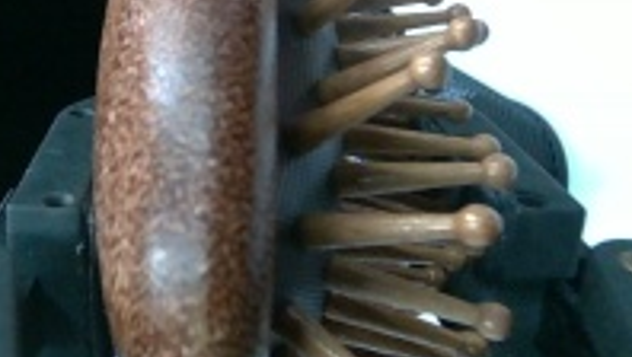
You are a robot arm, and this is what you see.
(1) Calculate the distance from the surface at [509, 14] to the surface at [499, 36].
Solution: 0.011 m.
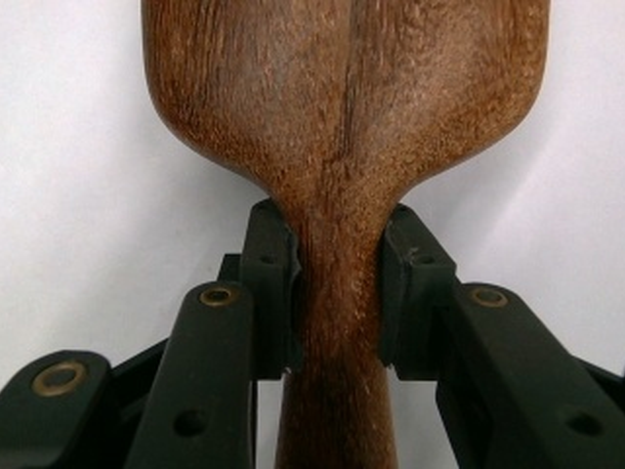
(2) Calculate the distance from the surface at [350, 38] to the surface at [157, 256].
[A] 0.051 m
[B] 0.078 m
[C] 0.186 m
[D] 0.121 m
Solution: [B] 0.078 m
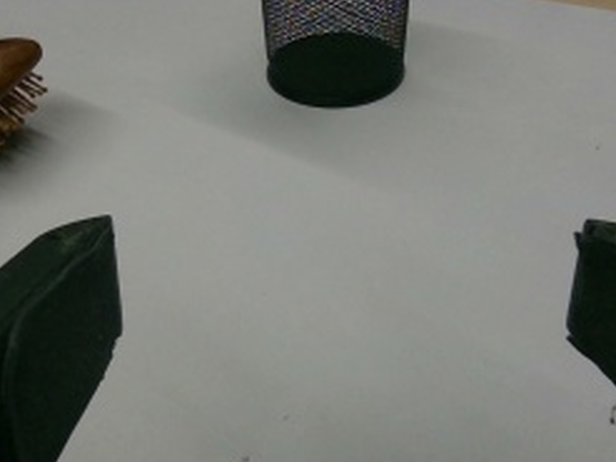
(3) Calculate the distance from the surface at [48, 48] to the surface at [43, 420].
[A] 0.663 m
[B] 0.368 m
Solution: [B] 0.368 m
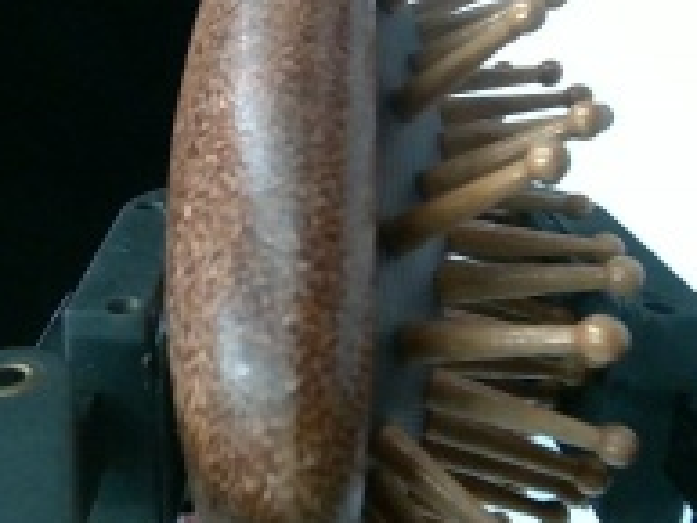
(4) Calculate the distance from the surface at [431, 153] to the surface at [247, 229].
[A] 0.032 m
[B] 0.014 m
[C] 0.021 m
Solution: [A] 0.032 m
